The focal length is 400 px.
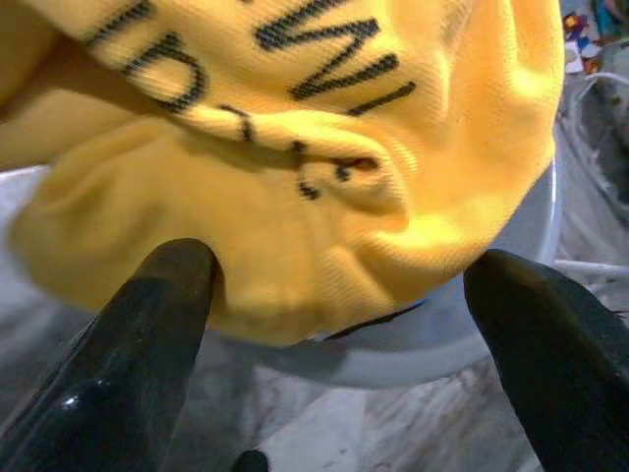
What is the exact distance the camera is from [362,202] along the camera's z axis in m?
0.088

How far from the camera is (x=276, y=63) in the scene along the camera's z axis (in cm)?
7.5

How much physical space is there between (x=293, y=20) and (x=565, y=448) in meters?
0.087

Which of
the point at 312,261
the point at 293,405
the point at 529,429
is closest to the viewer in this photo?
the point at 529,429

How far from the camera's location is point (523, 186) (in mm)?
96

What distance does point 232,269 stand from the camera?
0.331ft

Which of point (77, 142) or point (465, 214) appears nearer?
point (465, 214)

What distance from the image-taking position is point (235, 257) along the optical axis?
3.95 inches

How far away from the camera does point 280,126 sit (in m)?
0.080

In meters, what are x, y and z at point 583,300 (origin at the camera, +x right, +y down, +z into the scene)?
(0.049, 0.012, 0.073)

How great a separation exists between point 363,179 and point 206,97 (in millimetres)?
36

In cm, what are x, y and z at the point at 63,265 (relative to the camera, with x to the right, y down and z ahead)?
(-7.3, 0.8, 11.4)

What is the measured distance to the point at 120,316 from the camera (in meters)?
0.064

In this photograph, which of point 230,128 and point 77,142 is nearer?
point 230,128

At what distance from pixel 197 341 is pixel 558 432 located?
0.069 metres

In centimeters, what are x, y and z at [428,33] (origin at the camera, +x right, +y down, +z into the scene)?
(2.2, -4.0, 7.8)

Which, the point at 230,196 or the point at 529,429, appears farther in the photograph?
the point at 230,196

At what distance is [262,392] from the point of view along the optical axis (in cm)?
73.2

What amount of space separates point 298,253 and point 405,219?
0.089ft

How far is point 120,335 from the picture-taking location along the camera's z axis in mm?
61

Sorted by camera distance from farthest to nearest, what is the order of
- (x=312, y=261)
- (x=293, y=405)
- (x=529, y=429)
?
(x=293, y=405), (x=312, y=261), (x=529, y=429)

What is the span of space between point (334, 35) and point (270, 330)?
0.235 feet

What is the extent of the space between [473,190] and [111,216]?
3.66 inches
